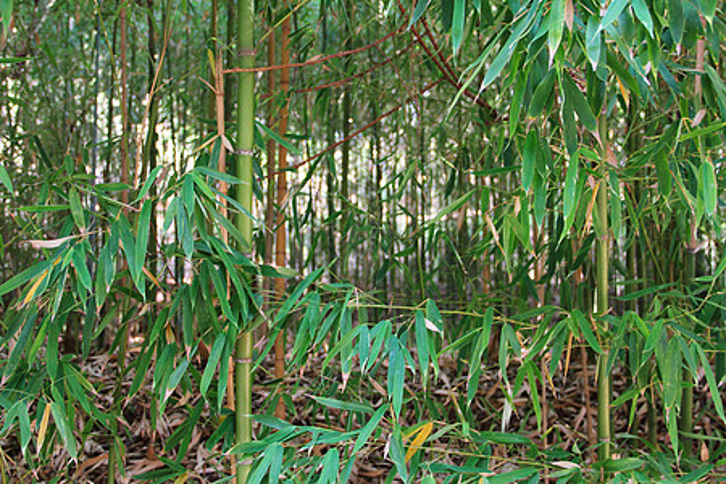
- measured depth of the bamboo stem segment at (602, 294): 1.99 m
- dist pixel (665, 271) to the bamboo stalk at (281, 220): 1.08 m
- distance between the bamboo leaf at (142, 239) and pixel (241, 321): 0.29 m
- the bamboo stem segment at (602, 294) → pixel (396, 363) length: 0.49 m
- farther one between pixel (241, 321) and the bamboo stalk at (281, 220): The bamboo stalk at (281, 220)
